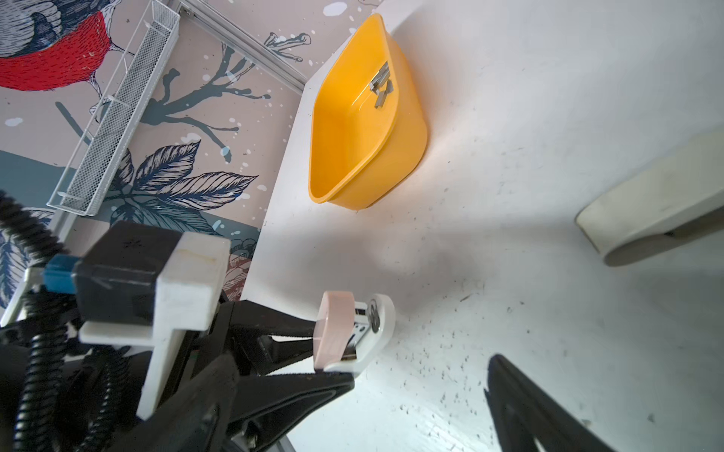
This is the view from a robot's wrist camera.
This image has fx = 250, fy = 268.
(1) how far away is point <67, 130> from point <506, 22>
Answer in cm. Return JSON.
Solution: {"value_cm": 81.0}
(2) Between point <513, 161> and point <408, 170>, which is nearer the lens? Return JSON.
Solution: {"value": "point <513, 161>"}
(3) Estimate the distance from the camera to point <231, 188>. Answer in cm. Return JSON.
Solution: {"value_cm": 72.0}
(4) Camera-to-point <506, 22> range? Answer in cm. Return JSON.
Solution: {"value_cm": 24.8}
